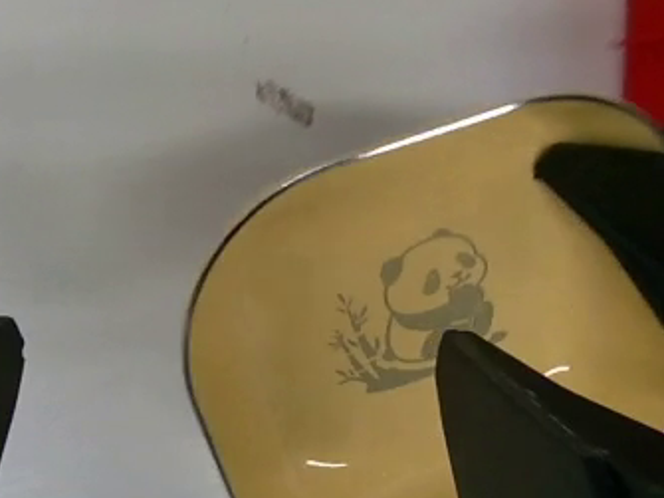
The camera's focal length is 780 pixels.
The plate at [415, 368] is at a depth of twenty-five centimetres.
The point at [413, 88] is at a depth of thirty-eight centimetres.
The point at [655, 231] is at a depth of twenty-two centimetres.
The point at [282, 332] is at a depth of twenty-two centimetres.
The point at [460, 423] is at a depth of fourteen centimetres.
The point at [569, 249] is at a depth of twenty-five centimetres.
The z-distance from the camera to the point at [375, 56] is thirty-seven centimetres.
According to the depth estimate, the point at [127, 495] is thirty-four centimetres from the camera.
